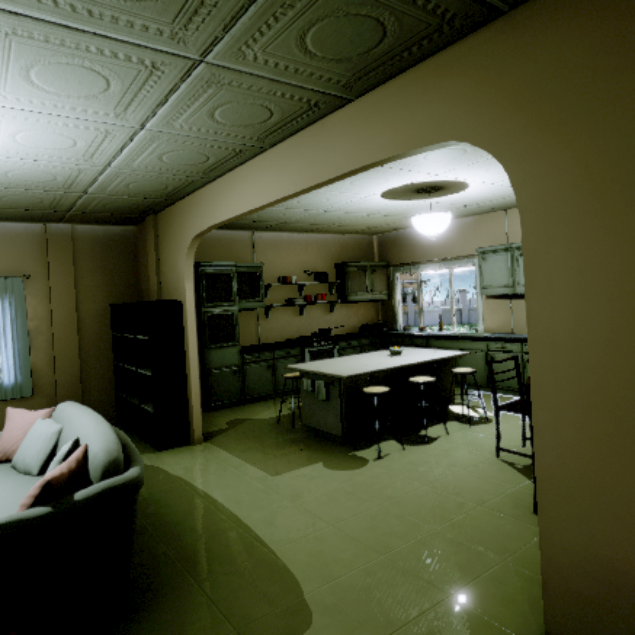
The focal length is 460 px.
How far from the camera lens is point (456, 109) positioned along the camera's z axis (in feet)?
7.41

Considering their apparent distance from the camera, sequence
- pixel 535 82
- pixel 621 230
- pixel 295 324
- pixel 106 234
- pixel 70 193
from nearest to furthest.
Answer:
pixel 621 230 < pixel 535 82 < pixel 70 193 < pixel 106 234 < pixel 295 324

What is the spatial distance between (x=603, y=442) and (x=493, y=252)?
5.76m

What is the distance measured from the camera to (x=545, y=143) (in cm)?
194

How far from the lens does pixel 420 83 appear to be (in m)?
2.42

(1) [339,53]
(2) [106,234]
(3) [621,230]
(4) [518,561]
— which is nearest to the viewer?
(3) [621,230]

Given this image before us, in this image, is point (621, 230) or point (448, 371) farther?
point (448, 371)

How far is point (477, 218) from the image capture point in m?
7.75

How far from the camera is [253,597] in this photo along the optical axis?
8.48ft

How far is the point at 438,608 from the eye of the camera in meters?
2.45

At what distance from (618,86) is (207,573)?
3.17 meters

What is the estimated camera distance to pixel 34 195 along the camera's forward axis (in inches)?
178

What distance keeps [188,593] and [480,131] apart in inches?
113

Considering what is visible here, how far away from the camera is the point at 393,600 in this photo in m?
2.52

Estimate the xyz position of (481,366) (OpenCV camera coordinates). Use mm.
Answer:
(2518, 743, 7291)

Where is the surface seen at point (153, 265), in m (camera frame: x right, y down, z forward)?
(-2.14, -0.69, 5.96)

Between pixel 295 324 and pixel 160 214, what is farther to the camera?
pixel 295 324

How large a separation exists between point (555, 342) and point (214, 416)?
545cm

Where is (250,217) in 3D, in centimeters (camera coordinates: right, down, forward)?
(-96, -144, 653)

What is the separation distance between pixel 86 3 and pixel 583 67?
194 centimetres

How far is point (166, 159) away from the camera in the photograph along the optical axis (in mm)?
3682

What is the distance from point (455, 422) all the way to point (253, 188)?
3.73 m

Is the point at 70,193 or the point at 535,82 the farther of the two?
the point at 70,193
